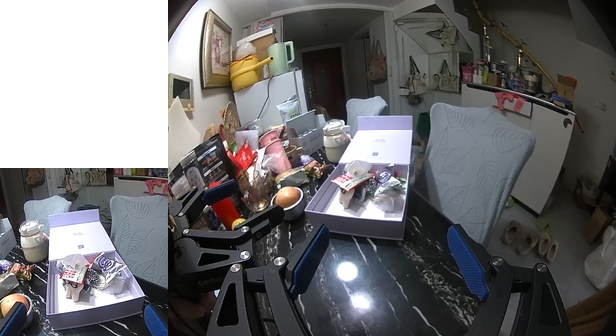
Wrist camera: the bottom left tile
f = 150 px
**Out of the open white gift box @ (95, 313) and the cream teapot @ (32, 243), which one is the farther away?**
My answer is the cream teapot.

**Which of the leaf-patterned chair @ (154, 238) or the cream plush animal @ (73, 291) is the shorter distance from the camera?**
The cream plush animal, by the look of it.

